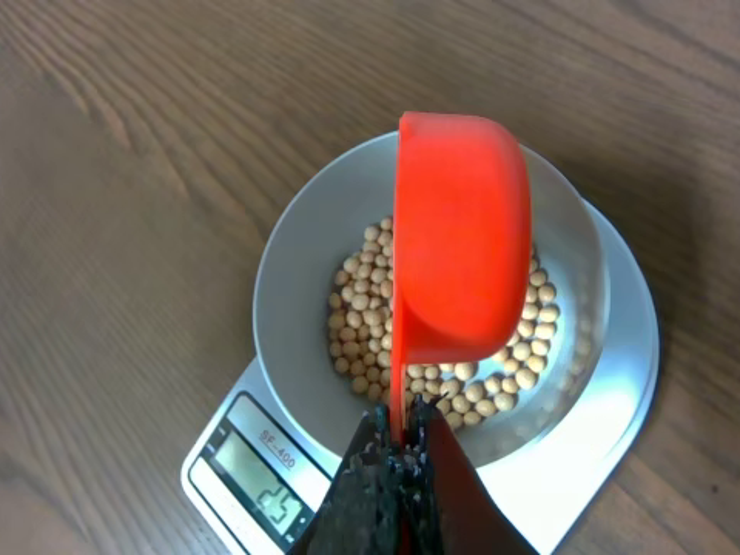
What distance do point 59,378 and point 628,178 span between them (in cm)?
34.5

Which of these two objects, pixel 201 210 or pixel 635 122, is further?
pixel 201 210

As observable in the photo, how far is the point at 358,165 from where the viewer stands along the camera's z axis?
18.8cm

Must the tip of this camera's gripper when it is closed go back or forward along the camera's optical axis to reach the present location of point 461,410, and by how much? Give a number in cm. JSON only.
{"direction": "forward", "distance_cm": 8.7}

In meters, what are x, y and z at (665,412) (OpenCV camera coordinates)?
(0.121, 0.055, 0.199)

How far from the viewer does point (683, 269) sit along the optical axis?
0.692 feet

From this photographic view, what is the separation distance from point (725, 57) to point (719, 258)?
10.1 cm

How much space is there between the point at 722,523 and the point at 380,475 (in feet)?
0.599

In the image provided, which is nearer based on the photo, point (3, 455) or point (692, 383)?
point (692, 383)

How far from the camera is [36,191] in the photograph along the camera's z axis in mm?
374

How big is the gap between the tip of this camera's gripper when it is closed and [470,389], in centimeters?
9.4

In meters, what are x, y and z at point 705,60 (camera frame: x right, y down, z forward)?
(0.161, -0.104, 0.232)

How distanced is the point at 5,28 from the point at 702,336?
1.900ft

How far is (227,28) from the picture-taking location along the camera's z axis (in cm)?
35.3

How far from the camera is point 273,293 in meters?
0.186

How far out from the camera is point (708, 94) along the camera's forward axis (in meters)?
0.227

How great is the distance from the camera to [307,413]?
0.553ft

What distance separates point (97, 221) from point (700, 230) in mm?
355

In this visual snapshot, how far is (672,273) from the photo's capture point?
212 millimetres

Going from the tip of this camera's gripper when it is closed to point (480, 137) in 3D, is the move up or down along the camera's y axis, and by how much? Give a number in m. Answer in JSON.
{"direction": "up", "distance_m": 0.063}

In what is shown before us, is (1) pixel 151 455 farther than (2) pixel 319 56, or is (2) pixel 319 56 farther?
(2) pixel 319 56

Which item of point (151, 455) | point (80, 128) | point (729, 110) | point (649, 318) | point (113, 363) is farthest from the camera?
point (80, 128)

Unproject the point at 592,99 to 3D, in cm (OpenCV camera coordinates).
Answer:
(11.2, -9.0, 24.6)

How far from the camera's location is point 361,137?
288mm

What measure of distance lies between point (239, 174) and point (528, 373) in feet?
0.705

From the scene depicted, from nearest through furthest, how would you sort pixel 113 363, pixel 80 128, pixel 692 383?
pixel 692 383
pixel 113 363
pixel 80 128

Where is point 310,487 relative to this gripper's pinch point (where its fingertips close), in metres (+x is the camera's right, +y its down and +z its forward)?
(-0.029, 0.058, 0.126)
